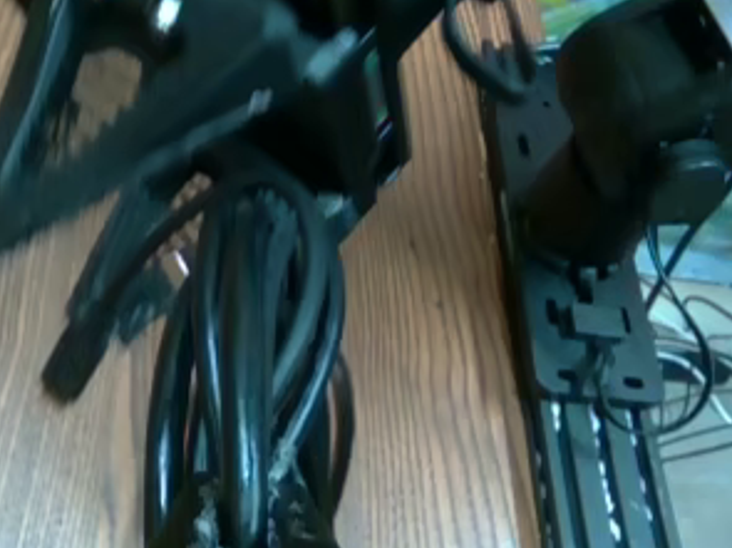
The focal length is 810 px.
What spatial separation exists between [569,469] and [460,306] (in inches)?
3.97

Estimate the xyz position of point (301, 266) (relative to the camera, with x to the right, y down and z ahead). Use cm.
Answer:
(-1.0, -0.1, 11.7)

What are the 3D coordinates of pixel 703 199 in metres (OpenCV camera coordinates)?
(0.140, -0.032, 0.358)

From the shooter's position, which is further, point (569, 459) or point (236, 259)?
point (569, 459)

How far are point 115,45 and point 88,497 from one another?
0.770ft

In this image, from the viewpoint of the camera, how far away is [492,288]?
46.5 centimetres

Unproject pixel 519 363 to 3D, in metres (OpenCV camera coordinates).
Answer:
(0.079, 0.047, 0.445)

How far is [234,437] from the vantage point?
0.291 feet

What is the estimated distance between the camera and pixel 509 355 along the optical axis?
17.54 inches

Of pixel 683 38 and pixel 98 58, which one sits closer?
pixel 98 58

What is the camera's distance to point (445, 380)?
42.8cm

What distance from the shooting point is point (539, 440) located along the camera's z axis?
41.0cm

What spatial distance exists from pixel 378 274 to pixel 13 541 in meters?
0.225

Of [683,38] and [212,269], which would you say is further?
[683,38]

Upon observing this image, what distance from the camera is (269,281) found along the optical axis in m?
0.108

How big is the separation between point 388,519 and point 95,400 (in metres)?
0.147

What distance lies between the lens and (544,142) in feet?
1.626

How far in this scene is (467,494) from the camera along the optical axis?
401 mm

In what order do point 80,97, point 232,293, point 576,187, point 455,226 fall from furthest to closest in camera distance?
1. point 455,226
2. point 576,187
3. point 80,97
4. point 232,293

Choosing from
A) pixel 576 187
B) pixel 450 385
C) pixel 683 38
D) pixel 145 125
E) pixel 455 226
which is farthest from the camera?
pixel 455 226

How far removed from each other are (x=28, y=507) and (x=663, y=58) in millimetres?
330

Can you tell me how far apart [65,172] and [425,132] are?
0.370 meters

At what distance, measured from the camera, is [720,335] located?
166.2 cm
